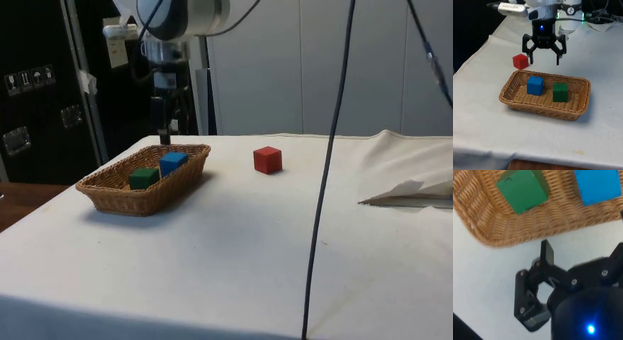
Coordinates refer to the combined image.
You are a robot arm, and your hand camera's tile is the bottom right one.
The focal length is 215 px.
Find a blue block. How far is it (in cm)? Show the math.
Position in the image: (597, 184)
Endpoints: (578, 188), (619, 180)
Apparent span = sqrt((619 - 578)^2 + (188 - 180)^2) = 42 px
Actual span ≈ 3.5 cm
Distance from the camera = focal length * actual span / apparent span = 215 * 3.5 / 42 = 17.9 cm
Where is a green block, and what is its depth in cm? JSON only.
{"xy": [523, 189], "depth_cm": 27.9}
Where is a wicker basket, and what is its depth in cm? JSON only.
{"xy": [494, 223], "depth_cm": 34.4}
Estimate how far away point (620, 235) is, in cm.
38.9
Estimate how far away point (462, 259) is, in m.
0.441
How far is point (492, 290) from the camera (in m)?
0.494
